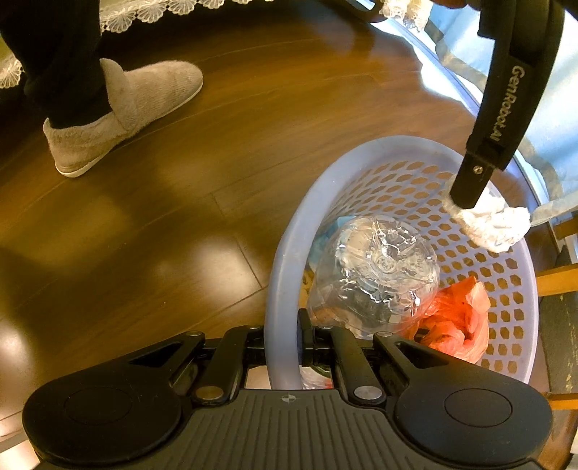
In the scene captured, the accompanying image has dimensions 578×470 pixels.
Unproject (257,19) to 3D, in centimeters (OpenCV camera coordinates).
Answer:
(-7.4, -55.5, 47.7)

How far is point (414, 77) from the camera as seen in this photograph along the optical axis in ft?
1.694

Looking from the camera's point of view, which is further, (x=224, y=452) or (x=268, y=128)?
(x=268, y=128)

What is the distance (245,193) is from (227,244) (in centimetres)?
7.4

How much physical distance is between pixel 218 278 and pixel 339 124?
0.312m

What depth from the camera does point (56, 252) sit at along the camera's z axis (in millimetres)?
274

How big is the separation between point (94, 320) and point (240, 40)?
57.8cm

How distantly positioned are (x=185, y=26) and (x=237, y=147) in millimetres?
418

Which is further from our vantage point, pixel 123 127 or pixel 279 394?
pixel 123 127

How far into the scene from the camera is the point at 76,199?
0.980 feet

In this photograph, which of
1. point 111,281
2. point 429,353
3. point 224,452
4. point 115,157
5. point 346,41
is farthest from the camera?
point 346,41

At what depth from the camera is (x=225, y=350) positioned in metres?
0.074

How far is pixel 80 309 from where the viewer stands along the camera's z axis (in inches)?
10.38

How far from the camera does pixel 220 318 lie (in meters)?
0.299

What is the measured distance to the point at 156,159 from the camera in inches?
13.25

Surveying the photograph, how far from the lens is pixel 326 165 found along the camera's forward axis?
38.1 cm

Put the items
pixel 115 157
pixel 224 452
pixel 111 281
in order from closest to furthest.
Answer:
pixel 224 452 → pixel 111 281 → pixel 115 157

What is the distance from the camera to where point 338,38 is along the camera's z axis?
0.505 meters

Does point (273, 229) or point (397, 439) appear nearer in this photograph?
point (397, 439)

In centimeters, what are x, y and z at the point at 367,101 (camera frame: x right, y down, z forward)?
(15.3, -27.9, 44.4)

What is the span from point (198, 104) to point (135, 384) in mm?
431

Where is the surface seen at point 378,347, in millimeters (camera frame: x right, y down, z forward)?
(29, 32, 78)

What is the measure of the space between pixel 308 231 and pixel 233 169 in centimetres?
28.5
